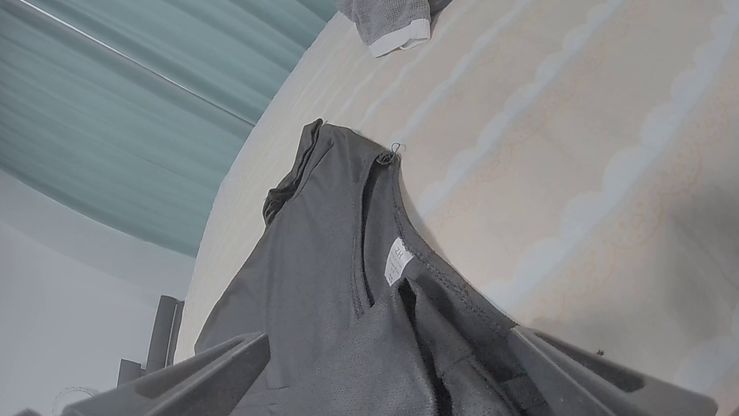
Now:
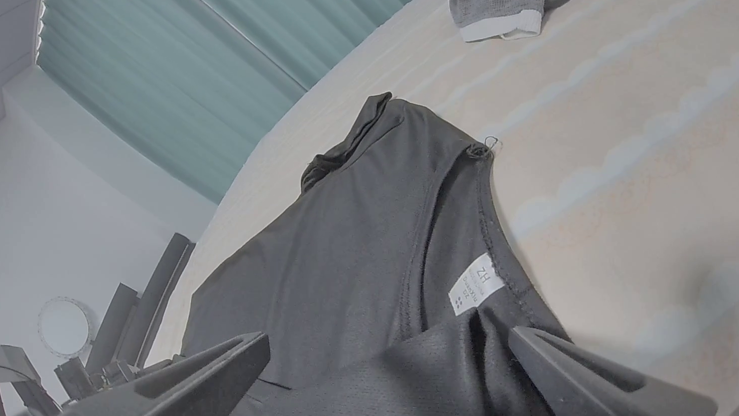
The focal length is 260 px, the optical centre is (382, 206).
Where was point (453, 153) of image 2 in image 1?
[368, 165]
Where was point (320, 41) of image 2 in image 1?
[255, 75]
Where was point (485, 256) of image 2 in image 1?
[398, 239]
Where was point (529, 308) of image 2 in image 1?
[435, 268]
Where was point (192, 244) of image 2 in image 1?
[180, 302]
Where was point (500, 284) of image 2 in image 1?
[410, 256]
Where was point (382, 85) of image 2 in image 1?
[315, 112]
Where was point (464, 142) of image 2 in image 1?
[375, 153]
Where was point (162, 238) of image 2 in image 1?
[150, 304]
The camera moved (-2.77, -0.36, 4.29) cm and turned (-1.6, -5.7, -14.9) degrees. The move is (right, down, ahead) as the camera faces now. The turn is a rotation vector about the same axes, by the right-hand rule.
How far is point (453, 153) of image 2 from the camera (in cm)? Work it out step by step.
Match in image 1: (368, 165)
Lens distortion: small
With the camera's turn undone = (368, 165) rotated by (1.6, 5.7, 14.9) degrees = (406, 159)
Shift in x = 406 - 453 = -47 px
Pixels from centre = 406 - 382 = 24 px
Depth = (focal length * move right - pixels from centre * move ahead) / shift = (260 * (-2.77) - 24 * 4.29) / (-47) = (-720.2 - 102.96) / (-47) = -823.16 / (-47) = 17.5 cm
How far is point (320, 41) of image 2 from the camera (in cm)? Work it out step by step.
Match in image 1: (255, 75)
Lens distortion: too large to triangulate
Estimated depth: about 136.0 cm
